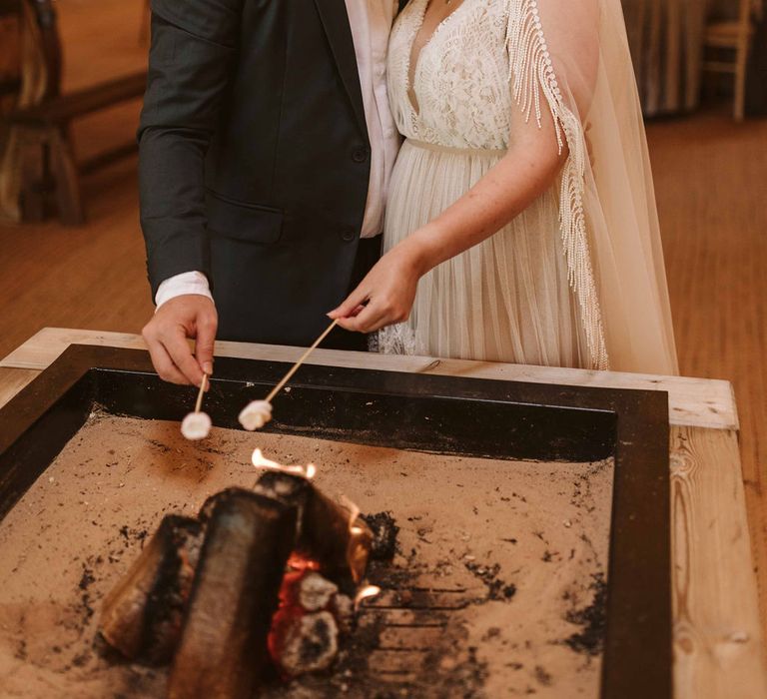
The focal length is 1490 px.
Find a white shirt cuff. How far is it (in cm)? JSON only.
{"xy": [183, 287], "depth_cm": 216.5}
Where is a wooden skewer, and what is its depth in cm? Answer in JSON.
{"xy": [300, 362], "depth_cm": 209.2}
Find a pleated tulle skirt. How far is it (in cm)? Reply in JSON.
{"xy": [482, 277], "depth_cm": 248.4}
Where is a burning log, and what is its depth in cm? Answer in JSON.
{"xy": [155, 593], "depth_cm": 185.0}
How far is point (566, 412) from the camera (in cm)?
211.1
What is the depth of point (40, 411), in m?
2.125
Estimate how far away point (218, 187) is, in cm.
253.5
